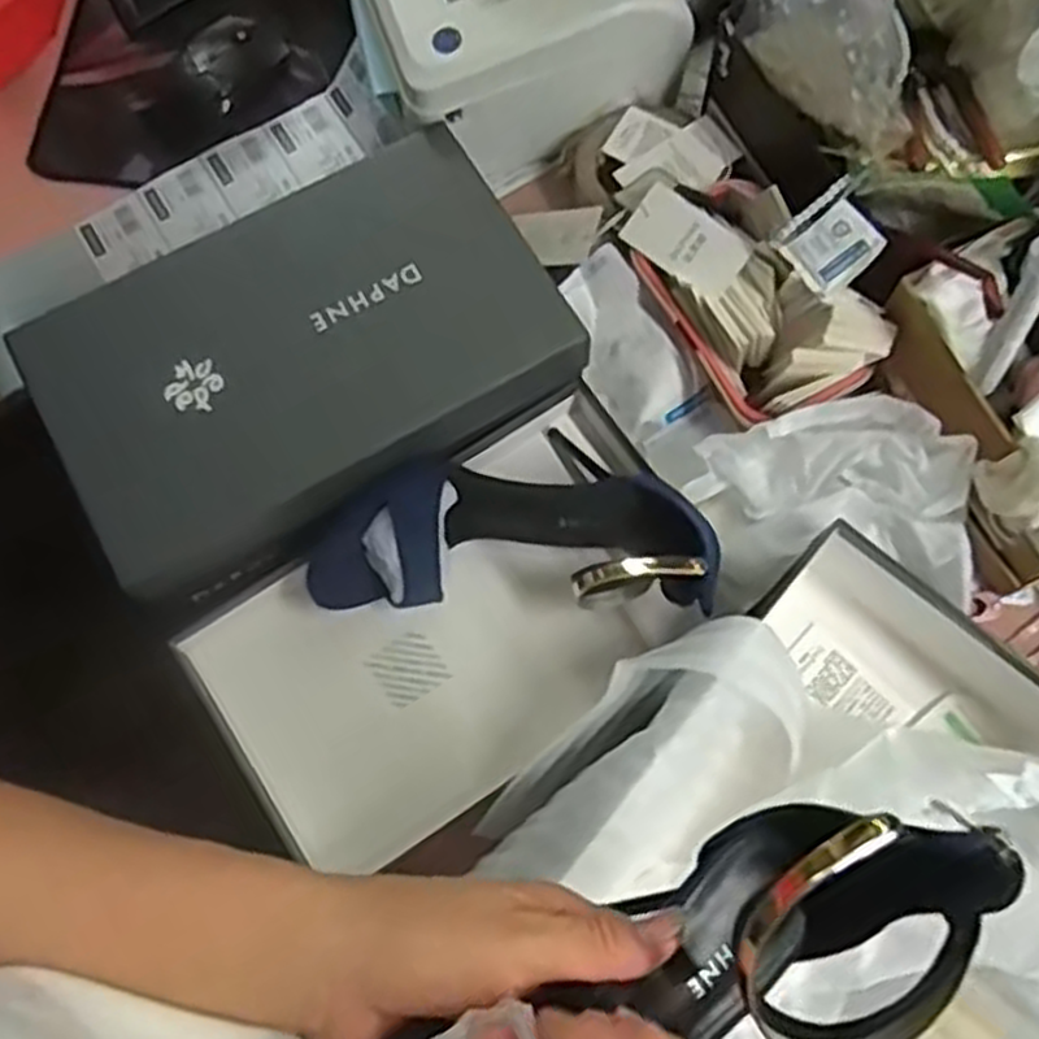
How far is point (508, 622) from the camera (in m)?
0.58
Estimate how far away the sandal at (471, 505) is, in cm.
59.7
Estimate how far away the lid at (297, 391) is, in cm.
61.6
